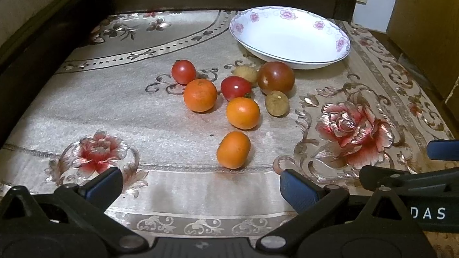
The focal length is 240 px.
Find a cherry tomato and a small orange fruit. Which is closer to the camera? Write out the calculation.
Cherry tomato: at (184, 71), depth ≈ 27.3 cm
Small orange fruit: at (234, 147), depth ≈ 18.9 cm
Comparison: 18.9 < 27.3
Closer: small orange fruit
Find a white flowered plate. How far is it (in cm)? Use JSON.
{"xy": [297, 37], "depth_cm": 34.9}
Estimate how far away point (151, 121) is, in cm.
24.4
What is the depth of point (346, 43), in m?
0.290
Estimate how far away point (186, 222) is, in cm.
16.8
